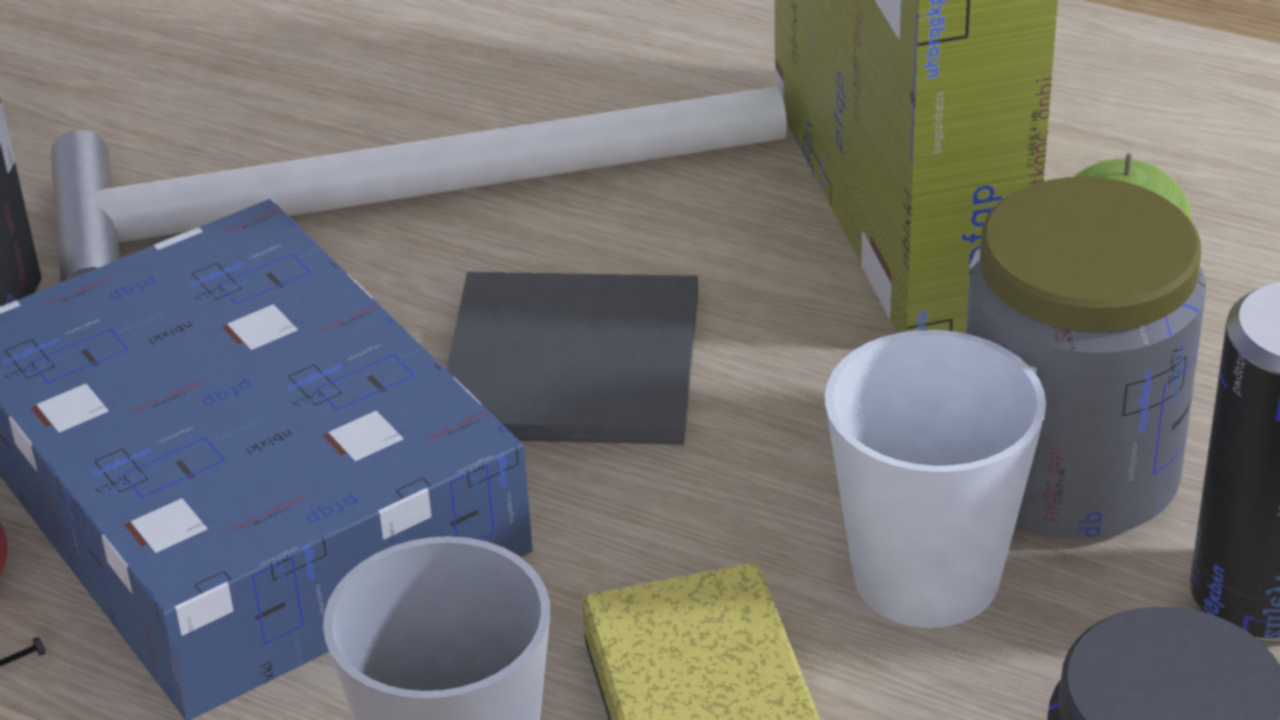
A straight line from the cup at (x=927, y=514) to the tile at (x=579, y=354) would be 22 cm long.
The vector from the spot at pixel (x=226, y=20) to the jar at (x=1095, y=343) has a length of 57 cm.
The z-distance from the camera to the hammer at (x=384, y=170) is 117 cm.
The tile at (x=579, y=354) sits 108 cm from the camera.
